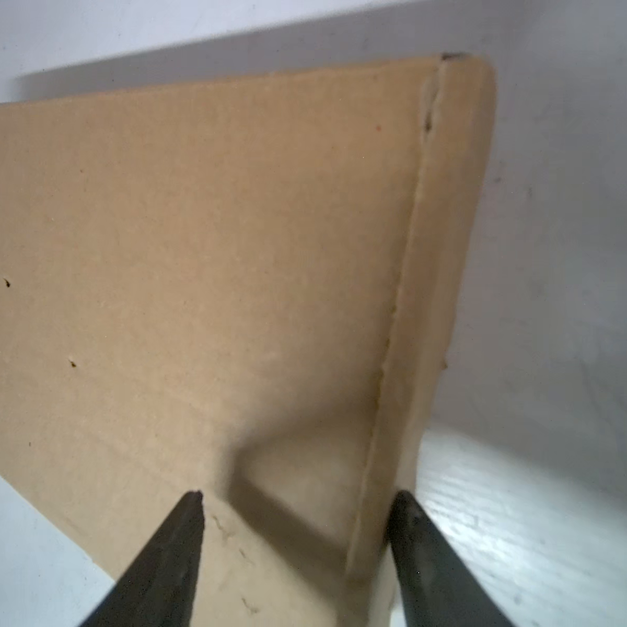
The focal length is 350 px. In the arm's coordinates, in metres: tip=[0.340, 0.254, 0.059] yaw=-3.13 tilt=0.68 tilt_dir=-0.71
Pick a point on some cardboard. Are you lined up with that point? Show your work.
Cardboard: at (195, 253)
Going straight down, the gripper lands at: (292, 509)
Error right in the image ~ -0.027 m
Error up in the image ~ 0.064 m
Image right, in the arm's axes = (cos(yaw), sin(yaw)) = (cos(-3.13), sin(-3.13)) = (-1.000, -0.012)
Image up, in the arm's axes = (-sin(yaw), cos(yaw)) = (0.012, -1.000)
Move = error right * image right + error up * image up = -0.027 * (-1.000, -0.012) + 0.064 * (0.012, -1.000) = (0.028, -0.064) m
Target = tip + move = (0.340, 0.254) + (0.028, -0.064) = (0.368, 0.190) m
Length of the move = sqrt(0.028**2 + (-0.064)**2) = 0.070 m
Lined up (within 0.02 m)? 0.070 >= 0.02, so no
